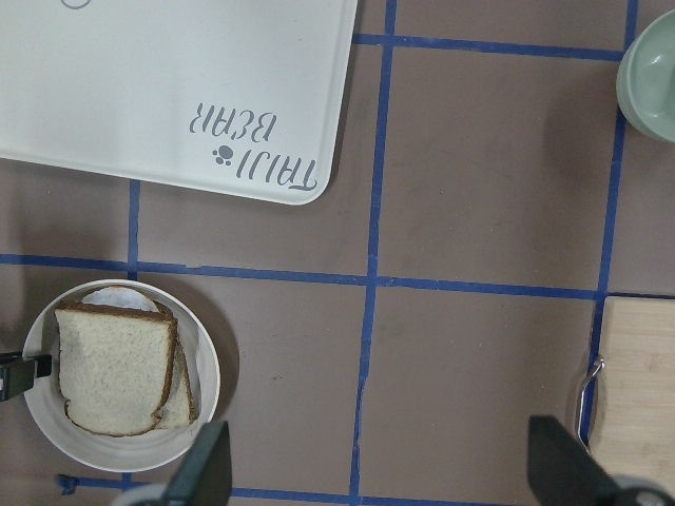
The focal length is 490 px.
Prompt: Could you tell me the width of the bread at pixel (116,373)? A rough figure will do.
Response: 11cm.

Prompt: The plate at pixel (143,452) and the bread at pixel (116,373): distance? A rough figure will do.
Response: 10cm.

